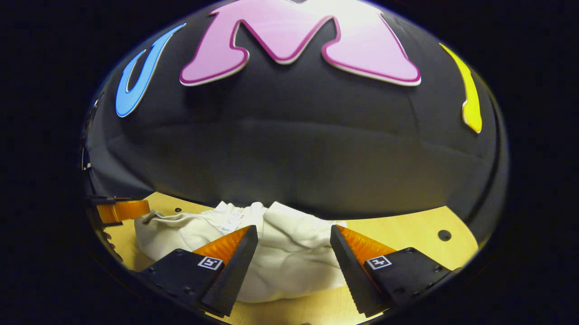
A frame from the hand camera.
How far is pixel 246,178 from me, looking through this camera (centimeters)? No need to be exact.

27 centimeters

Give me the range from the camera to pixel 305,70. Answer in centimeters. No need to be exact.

14 centimeters

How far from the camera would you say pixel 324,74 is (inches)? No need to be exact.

6 inches

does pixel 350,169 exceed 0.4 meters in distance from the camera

no

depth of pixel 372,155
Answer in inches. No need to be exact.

8 inches

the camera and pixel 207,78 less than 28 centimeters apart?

yes

